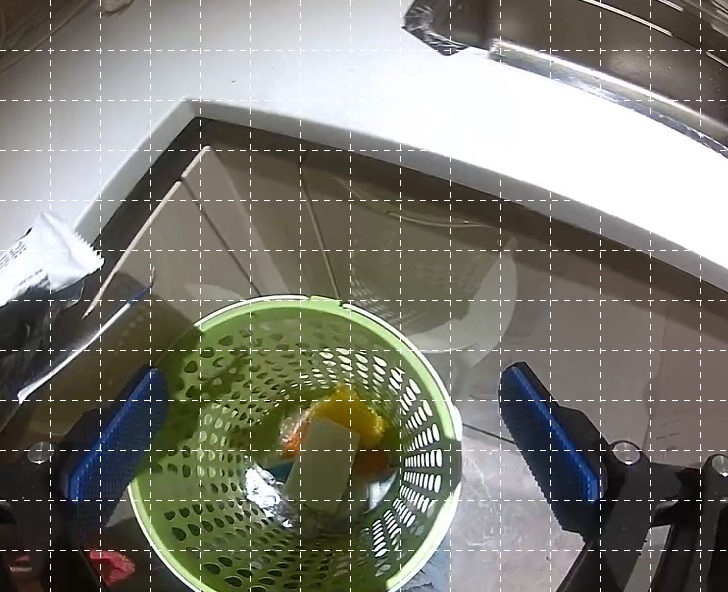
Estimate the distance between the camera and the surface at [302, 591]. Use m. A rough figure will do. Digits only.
0.27
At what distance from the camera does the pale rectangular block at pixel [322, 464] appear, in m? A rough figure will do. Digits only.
0.44
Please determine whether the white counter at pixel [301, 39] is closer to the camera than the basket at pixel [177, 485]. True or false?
true
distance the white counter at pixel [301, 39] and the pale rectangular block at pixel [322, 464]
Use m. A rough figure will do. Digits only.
0.43
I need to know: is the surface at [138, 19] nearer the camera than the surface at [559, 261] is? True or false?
false
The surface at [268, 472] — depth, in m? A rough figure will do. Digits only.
0.45
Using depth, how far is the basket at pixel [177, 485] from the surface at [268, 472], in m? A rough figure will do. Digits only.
0.15
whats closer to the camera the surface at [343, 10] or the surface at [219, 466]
surface at [343, 10]
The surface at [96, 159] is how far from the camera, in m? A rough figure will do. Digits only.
0.21
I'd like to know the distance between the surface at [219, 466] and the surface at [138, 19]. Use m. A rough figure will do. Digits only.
0.51
